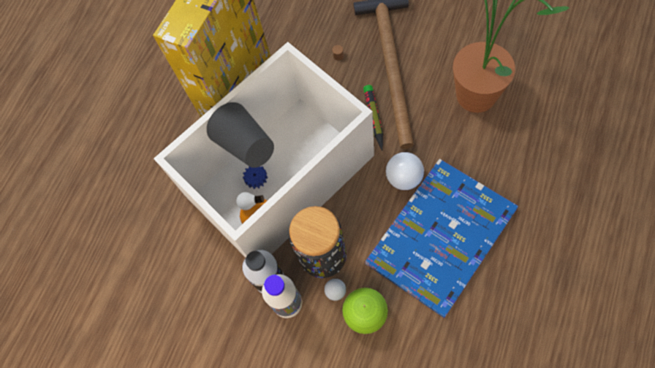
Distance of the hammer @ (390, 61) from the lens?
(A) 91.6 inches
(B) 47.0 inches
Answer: (B)
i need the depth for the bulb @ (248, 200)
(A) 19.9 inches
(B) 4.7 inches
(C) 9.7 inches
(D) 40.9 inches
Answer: (D)
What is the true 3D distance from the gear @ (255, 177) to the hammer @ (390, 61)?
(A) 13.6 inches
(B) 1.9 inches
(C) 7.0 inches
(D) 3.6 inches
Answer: (A)
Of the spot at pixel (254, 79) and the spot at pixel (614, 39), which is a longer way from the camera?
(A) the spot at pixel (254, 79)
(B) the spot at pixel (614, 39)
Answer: (B)
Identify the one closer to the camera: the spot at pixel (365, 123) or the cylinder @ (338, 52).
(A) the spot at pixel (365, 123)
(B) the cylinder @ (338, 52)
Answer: (A)
